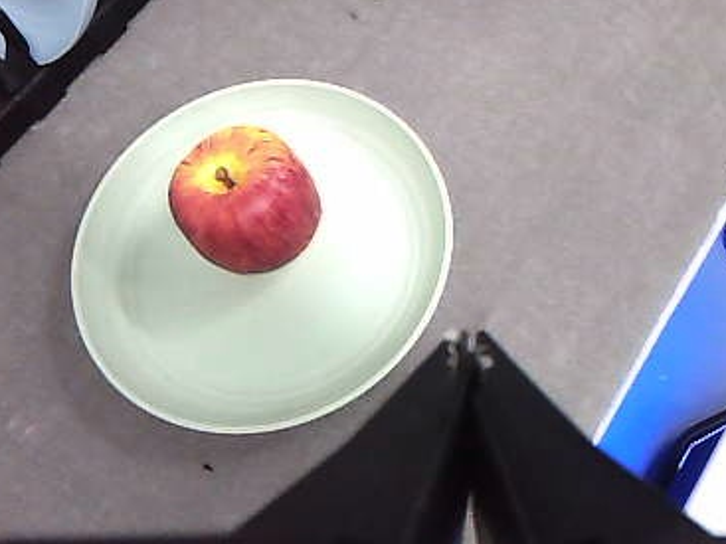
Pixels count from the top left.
**Grasp planning: width of the apple? Report lengths in centimeters. Format: JSON**
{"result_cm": 7.7}

**Kindly provide the distance between the plate at (317, 321) and the apple at (246, 198). Report lengths in centimeters. Format: JSON**
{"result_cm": 7.8}

